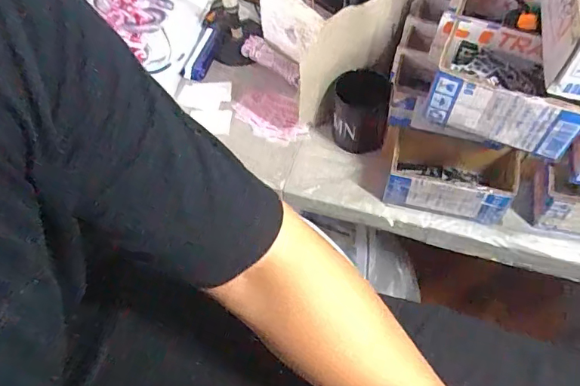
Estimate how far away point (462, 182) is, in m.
0.602
